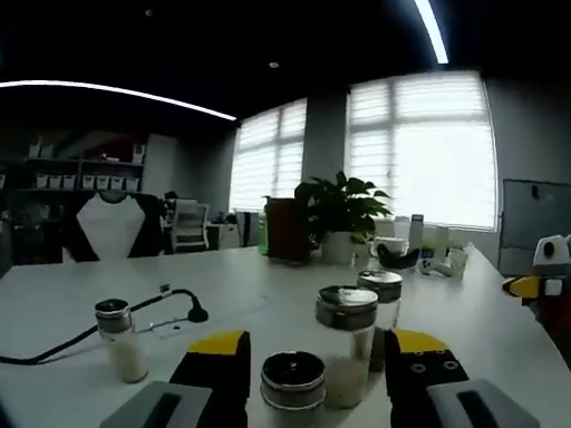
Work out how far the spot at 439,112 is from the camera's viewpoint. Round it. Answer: About 197 centimetres
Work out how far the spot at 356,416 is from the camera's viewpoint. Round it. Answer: About 15 centimetres
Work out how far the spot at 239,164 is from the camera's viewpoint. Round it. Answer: About 427 centimetres
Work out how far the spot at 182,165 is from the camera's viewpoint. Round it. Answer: About 488 centimetres
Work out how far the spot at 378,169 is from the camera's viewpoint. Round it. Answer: About 247 centimetres
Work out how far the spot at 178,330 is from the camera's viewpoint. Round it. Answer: About 32 centimetres
